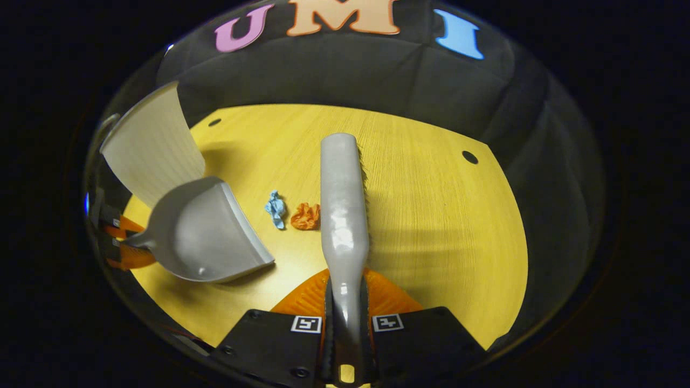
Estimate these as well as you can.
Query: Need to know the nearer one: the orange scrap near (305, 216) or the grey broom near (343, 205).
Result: The grey broom.
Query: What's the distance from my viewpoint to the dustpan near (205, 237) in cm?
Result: It's roughly 20.8 centimetres from the lens.
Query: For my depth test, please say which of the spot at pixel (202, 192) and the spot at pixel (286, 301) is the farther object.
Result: The spot at pixel (202, 192) is more distant.
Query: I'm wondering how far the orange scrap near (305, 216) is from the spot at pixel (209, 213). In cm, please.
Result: About 16.9 centimetres apart.
